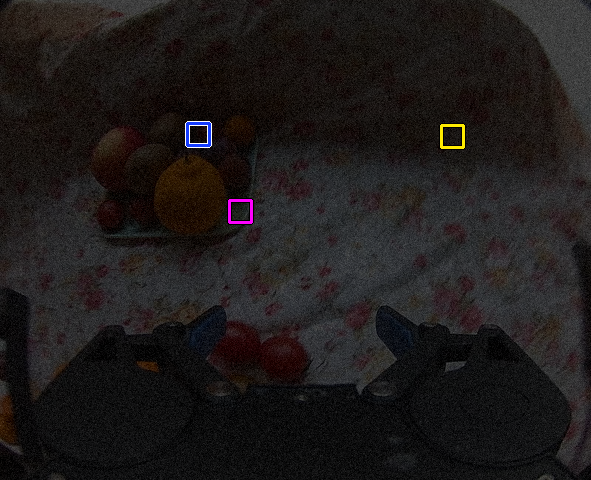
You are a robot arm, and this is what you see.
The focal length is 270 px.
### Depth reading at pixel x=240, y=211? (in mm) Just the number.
257

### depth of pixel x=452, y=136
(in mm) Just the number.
282

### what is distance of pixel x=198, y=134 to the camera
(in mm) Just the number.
282

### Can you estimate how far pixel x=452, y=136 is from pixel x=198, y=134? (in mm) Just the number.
301

